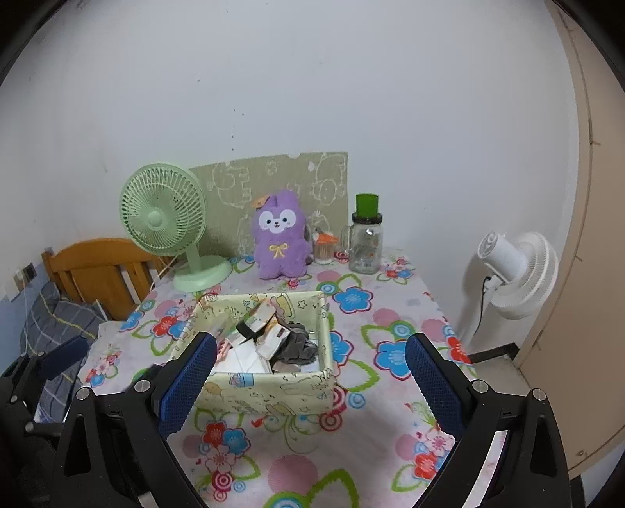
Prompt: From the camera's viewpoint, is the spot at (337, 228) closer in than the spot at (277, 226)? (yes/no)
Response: no

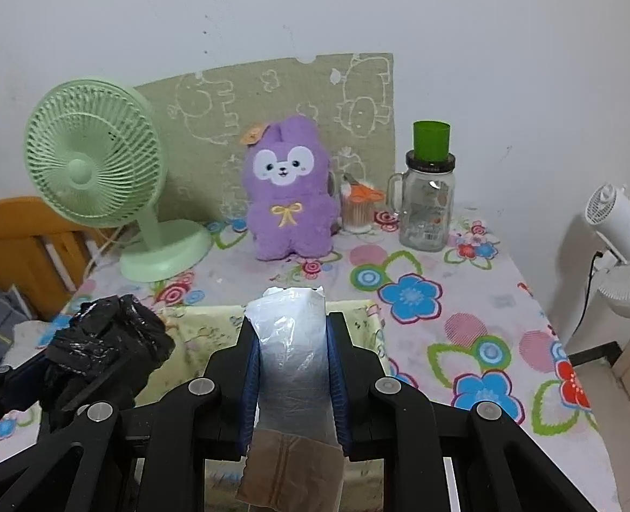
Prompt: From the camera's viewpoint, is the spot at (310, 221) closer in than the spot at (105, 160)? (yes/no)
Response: no

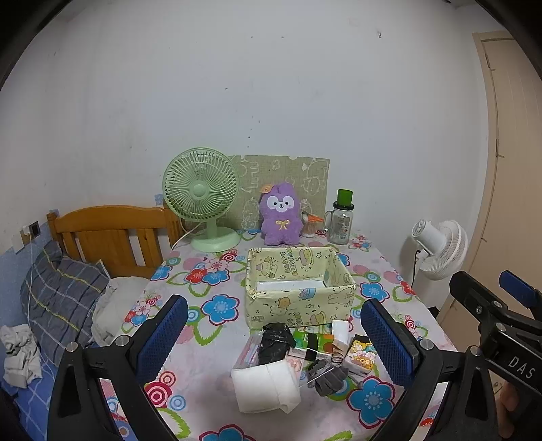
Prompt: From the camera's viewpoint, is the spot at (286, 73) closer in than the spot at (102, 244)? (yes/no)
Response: yes

